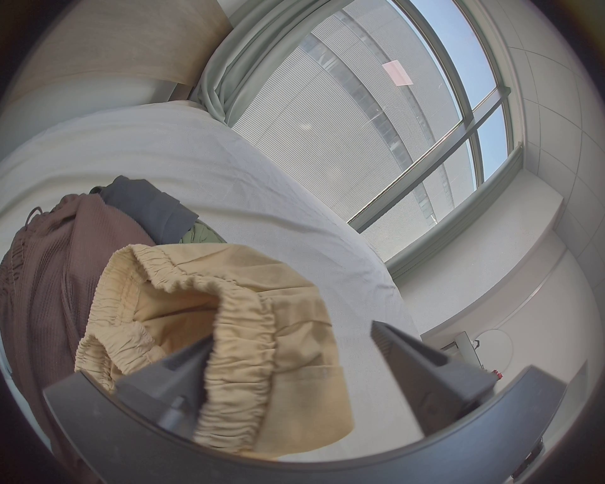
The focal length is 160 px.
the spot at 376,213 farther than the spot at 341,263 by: 0.736 m
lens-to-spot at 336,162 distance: 1.164 m
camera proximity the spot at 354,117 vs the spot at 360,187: the spot at 354,117
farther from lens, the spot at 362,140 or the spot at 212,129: the spot at 362,140
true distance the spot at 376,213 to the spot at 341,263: 0.958 m
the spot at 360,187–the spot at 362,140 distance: 0.394 m
